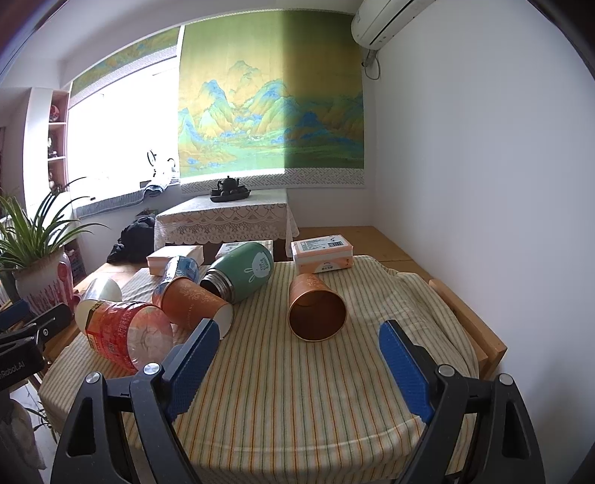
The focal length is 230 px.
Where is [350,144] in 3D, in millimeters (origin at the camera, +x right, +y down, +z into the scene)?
(415, -770, 1671)

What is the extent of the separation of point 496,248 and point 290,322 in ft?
2.63

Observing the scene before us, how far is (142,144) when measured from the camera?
1.80m

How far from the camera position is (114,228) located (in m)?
1.73

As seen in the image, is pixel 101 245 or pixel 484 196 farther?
pixel 101 245

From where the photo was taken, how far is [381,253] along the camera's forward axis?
4.437 ft

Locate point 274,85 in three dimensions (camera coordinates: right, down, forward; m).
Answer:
(-0.176, -1.205, 1.481)

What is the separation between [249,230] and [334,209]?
36.37 inches

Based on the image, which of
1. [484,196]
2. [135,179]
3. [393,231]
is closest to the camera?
[484,196]

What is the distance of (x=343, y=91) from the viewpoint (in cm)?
151.4

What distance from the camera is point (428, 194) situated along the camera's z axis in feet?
3.45

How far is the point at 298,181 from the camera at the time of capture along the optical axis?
175.6 centimetres

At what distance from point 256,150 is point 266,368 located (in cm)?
167.6

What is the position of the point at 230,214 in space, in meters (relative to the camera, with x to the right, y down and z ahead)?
(-0.329, -0.135, 1.099)

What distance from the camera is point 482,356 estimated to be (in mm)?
224

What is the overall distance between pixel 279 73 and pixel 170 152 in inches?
57.25

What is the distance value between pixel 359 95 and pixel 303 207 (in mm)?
1046

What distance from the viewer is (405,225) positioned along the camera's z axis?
1.33 meters

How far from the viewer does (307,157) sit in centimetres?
169.5

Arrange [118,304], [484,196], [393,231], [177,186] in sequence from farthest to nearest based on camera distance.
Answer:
1. [177,186]
2. [393,231]
3. [484,196]
4. [118,304]

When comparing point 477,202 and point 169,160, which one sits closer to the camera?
point 477,202

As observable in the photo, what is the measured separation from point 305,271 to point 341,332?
16.9 centimetres

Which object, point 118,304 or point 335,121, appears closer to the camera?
point 118,304
